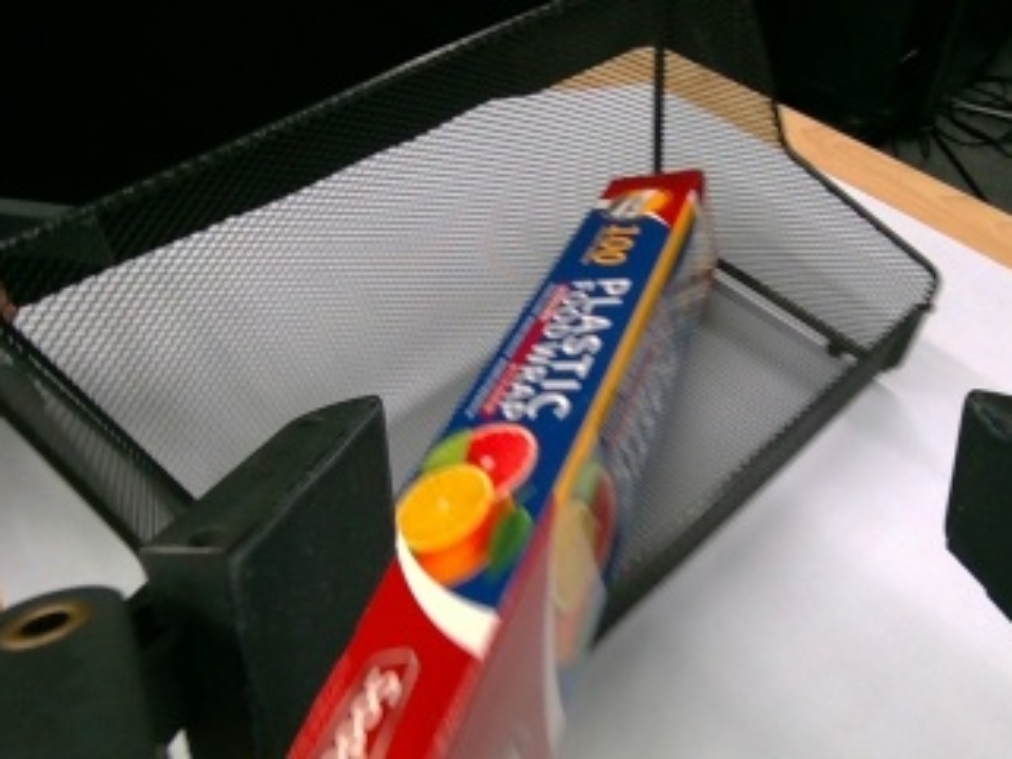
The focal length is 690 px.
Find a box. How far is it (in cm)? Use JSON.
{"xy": [447, 684], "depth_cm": 15.5}
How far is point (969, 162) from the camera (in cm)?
161.1
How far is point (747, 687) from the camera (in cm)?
26.4
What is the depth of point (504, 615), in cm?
16.7
